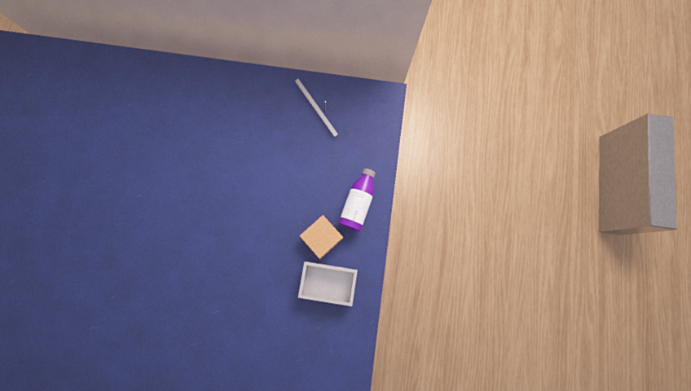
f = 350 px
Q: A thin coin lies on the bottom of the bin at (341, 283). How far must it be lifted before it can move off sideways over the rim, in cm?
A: 3.9
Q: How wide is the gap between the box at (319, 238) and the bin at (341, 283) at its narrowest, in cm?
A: 1.2
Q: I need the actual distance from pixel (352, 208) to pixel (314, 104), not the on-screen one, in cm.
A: 28.8
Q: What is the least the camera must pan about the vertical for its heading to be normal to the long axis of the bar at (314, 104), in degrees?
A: 56
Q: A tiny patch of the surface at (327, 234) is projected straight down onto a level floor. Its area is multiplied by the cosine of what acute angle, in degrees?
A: 0
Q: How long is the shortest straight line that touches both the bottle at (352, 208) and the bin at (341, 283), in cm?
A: 8.7
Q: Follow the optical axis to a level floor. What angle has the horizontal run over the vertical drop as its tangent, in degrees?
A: 10
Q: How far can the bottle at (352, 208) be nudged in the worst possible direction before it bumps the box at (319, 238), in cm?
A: 1.4
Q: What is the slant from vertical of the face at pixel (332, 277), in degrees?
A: 90
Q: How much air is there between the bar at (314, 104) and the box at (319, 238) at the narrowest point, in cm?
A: 20.0
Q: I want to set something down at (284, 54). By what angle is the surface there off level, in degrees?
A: 90
